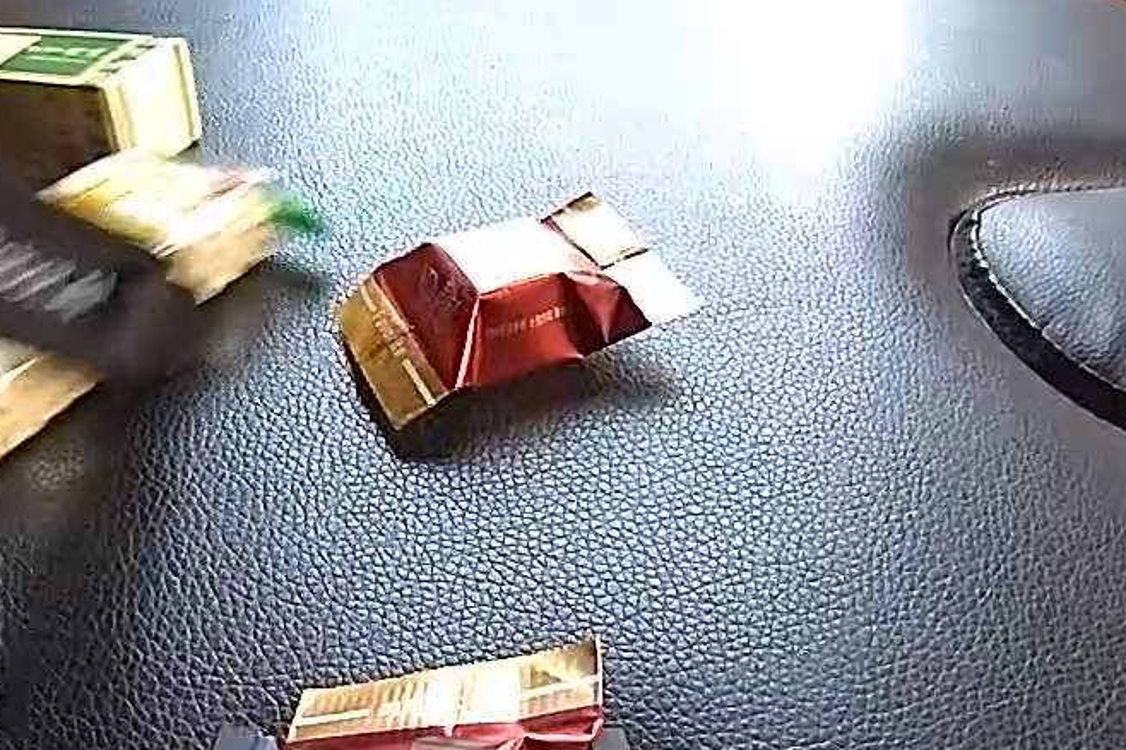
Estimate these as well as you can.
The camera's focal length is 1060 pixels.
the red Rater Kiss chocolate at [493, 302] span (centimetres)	5.9
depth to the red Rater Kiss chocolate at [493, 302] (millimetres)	176
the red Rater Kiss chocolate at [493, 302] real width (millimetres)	27
